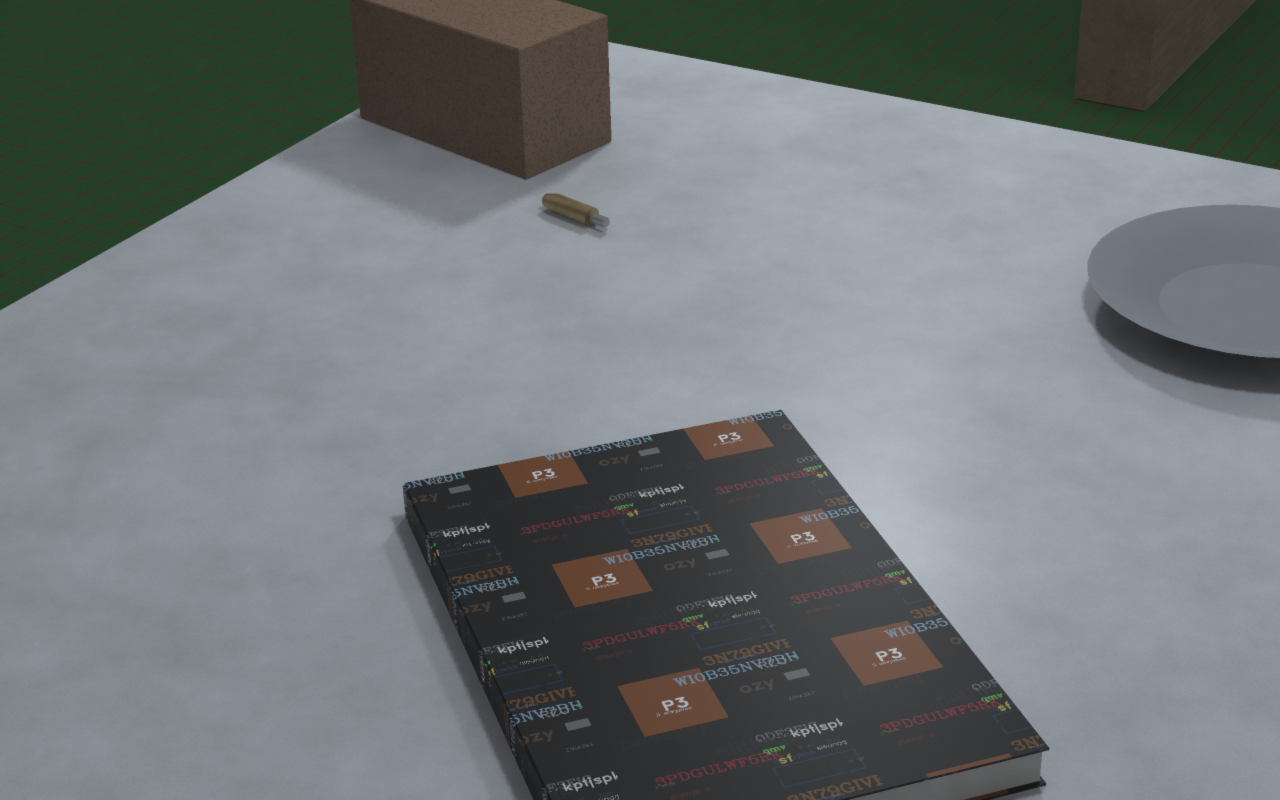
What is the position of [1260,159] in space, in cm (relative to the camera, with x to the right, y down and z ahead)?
(83.5, -32.4, 295.5)

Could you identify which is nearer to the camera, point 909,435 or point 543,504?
point 543,504

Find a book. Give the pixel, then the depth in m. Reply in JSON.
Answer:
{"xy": [710, 628], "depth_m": 0.811}

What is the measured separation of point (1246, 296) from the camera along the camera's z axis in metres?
1.056

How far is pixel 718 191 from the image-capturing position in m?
1.186

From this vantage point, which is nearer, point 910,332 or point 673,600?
point 673,600

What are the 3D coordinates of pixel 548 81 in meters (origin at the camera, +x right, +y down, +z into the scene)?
(-0.050, -0.173, 1.192)

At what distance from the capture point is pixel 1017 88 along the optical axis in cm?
319.5

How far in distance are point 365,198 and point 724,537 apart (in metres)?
0.407

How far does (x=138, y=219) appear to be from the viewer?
2882 mm

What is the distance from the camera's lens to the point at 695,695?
0.777 meters

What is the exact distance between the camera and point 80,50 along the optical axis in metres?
3.430

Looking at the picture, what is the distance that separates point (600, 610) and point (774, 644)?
0.068 meters

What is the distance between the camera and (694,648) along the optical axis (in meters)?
0.801

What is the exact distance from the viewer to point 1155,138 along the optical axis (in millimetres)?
3025

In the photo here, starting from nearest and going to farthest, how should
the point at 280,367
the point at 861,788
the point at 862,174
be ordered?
1. the point at 861,788
2. the point at 280,367
3. the point at 862,174

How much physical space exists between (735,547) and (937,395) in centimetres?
17.4

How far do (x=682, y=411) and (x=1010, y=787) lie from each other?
284 mm

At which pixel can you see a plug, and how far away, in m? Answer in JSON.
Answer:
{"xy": [574, 210], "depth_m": 1.150}
